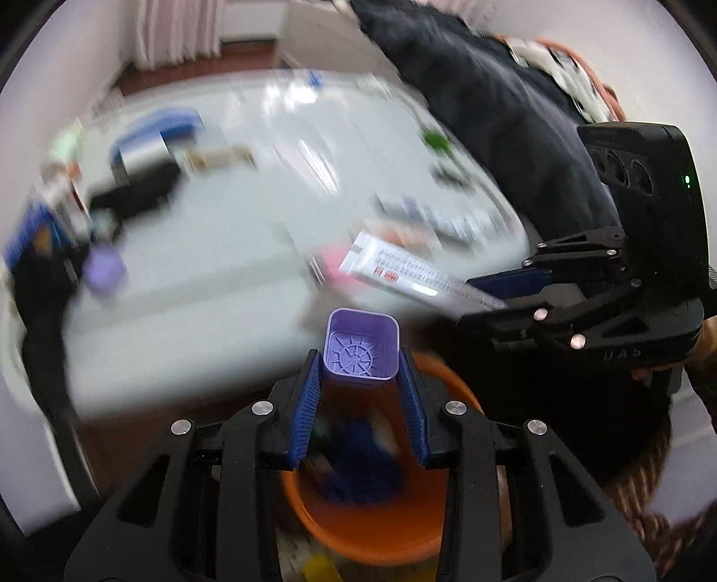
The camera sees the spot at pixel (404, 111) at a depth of 40.6 cm.
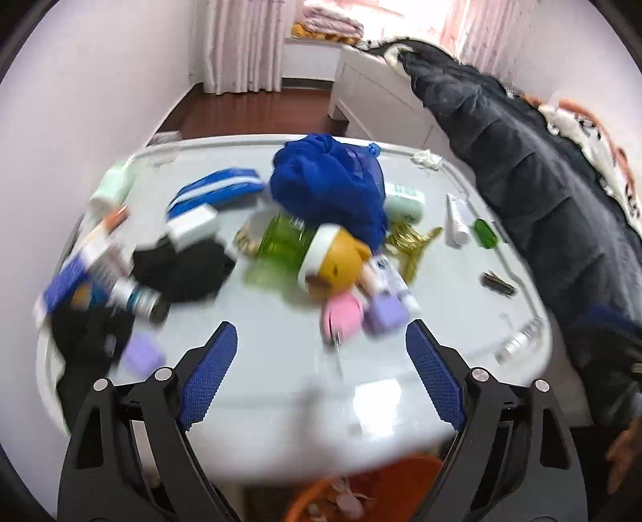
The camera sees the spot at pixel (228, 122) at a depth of 115.6 cm.
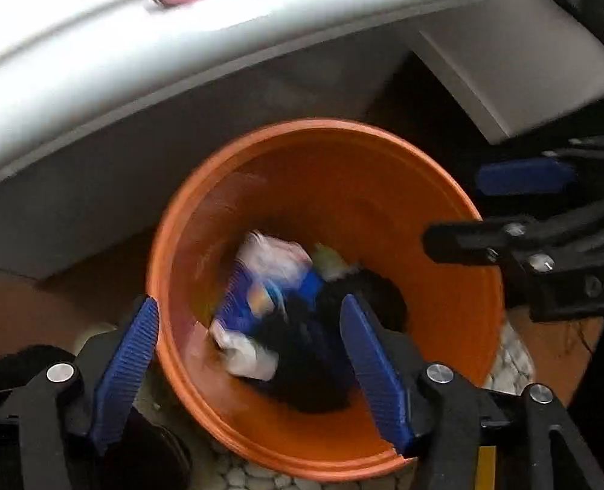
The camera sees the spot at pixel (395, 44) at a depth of 33.2 cm.
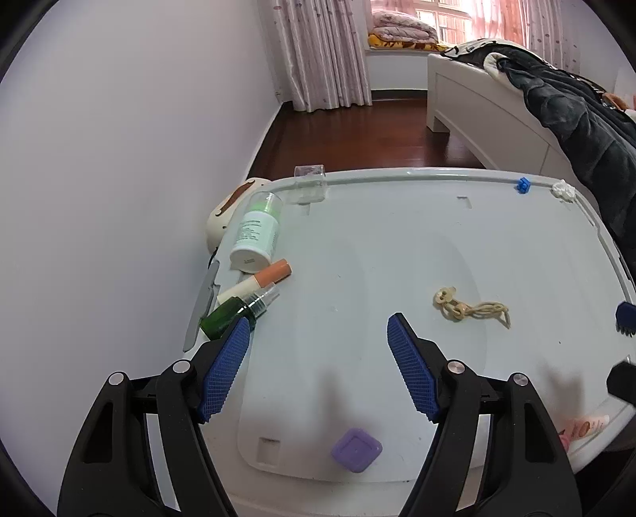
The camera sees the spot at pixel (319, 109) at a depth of 161.0 cm.
